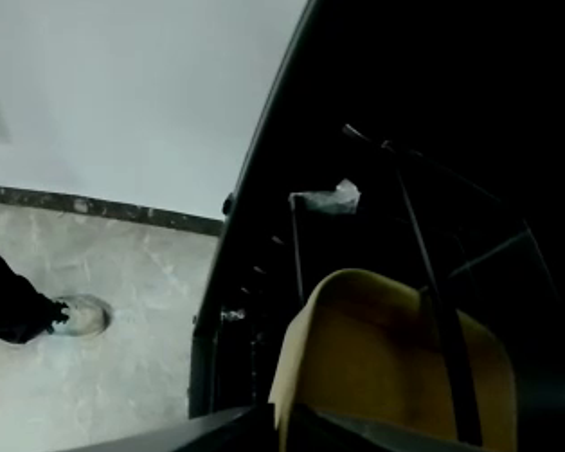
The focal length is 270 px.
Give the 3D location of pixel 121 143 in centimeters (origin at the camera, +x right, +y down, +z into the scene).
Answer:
(-37.1, -20.3, 58.1)

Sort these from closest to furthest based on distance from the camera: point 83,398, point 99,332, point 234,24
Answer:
1. point 234,24
2. point 83,398
3. point 99,332

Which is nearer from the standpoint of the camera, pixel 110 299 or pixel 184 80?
pixel 184 80

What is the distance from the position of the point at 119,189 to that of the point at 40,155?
22.9 cm

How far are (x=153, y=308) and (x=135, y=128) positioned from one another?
44.8 cm

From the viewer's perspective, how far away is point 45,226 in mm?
672

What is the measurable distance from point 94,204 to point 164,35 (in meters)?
0.534

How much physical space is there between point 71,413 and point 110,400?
104 mm

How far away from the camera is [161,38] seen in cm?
41.8

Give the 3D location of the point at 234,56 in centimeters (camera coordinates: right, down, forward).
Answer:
(-8.4, -30.8, 46.2)

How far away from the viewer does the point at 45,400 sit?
430 mm

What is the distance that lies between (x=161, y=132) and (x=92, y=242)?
1.307 ft

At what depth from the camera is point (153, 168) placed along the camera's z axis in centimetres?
65.2

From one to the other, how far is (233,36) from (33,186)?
68.5 centimetres

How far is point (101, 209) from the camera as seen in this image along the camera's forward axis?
73.7cm

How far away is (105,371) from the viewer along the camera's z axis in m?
0.523

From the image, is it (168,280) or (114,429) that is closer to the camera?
(114,429)

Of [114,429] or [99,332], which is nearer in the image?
[114,429]

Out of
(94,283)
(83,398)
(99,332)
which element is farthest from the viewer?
(94,283)

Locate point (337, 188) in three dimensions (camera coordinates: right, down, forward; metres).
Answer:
(0.045, -0.032, 0.223)

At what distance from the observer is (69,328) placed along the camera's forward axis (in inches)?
20.21

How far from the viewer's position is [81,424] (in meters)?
0.434

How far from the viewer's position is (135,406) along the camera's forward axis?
0.503 metres
